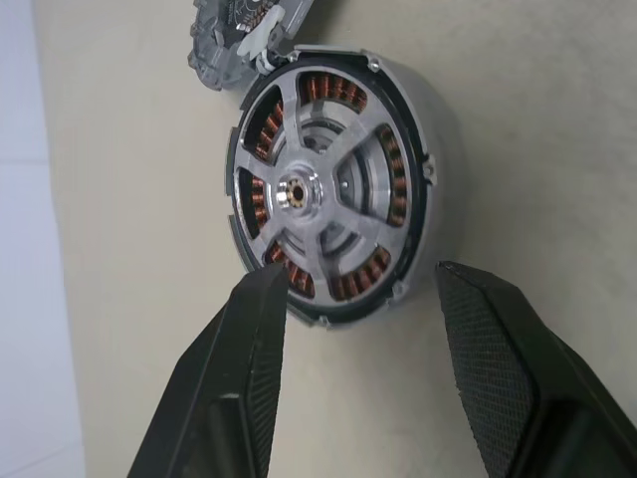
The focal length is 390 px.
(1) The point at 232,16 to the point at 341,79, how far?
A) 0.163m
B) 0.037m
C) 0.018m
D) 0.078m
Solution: D)
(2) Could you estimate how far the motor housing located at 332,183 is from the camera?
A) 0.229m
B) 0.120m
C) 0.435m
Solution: B)
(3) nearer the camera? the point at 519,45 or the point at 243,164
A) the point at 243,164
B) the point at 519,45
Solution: B)
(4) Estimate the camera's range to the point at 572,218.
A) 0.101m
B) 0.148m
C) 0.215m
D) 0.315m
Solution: A)
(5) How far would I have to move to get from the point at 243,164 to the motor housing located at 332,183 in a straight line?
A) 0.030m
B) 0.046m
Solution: B)
